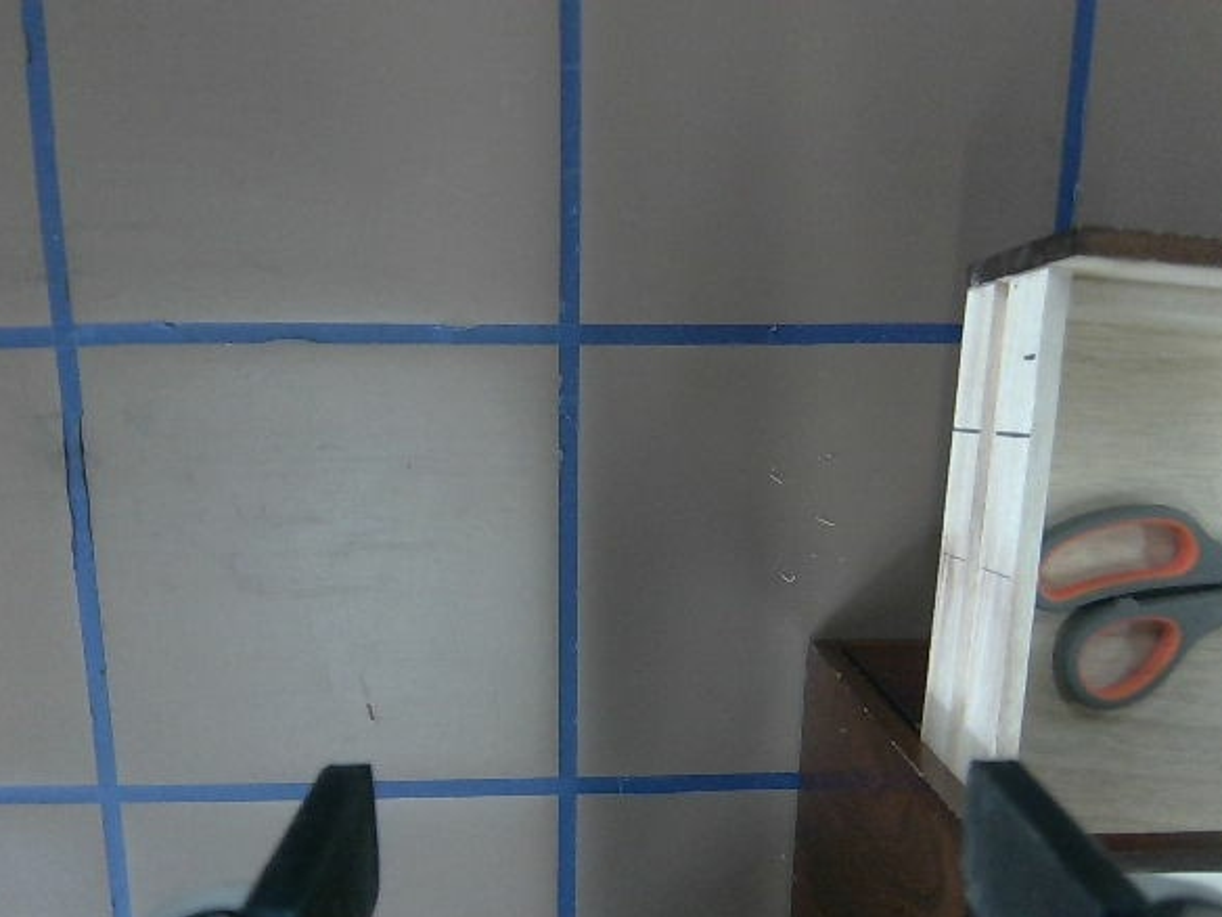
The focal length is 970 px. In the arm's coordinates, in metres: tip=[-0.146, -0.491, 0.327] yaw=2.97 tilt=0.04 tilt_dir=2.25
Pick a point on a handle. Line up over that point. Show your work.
Handle: at (1120, 647)
Spot straight below the gripper: (592, 532)
Error right in the picture: about 0.210 m
Error up in the picture: about -0.035 m
Picture right, in the arm's axes = (cos(yaw), sin(yaw)) = (cos(2.97), sin(2.97)) = (-0.985, 0.171)
Picture up, in the arm's axes = (-sin(yaw), cos(yaw)) = (-0.171, -0.985)
Move = error right * picture right + error up * picture up = 0.210 * (-0.985, 0.171) + (-0.035) * (-0.171, -0.985) = (-0.201, 0.070) m
Target = tip + move = (-0.146, -0.491) + (-0.201, 0.070) = (-0.347, -0.421) m
Distance to move = sqrt((-0.201)^2 + 0.070^2) = 0.213 m
Lined up to begin with (within 0.02 m)? 0.213 >= 0.02, so no
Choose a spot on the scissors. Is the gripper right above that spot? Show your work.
Scissors: at (1143, 580)
Spot straight below the gripper: (592, 532)
Error right in the picture: about 0.214 m
Error up in the picture: about -0.006 m
Picture right, in the arm's axes = (cos(yaw), sin(yaw)) = (cos(2.97), sin(2.97)) = (-0.985, 0.171)
Picture up, in the arm's axes = (-sin(yaw), cos(yaw)) = (-0.171, -0.985)
Move = error right * picture right + error up * picture up = 0.214 * (-0.985, 0.171) + (-0.006) * (-0.171, -0.985) = (-0.210, 0.043) m
Target = tip + move = (-0.146, -0.491) + (-0.210, 0.043) = (-0.356, -0.448) m
Distance to move = sqrt((-0.210)^2 + 0.043^2) = 0.214 m
Lined up (within 0.02 m)? 0.214 >= 0.02, so no
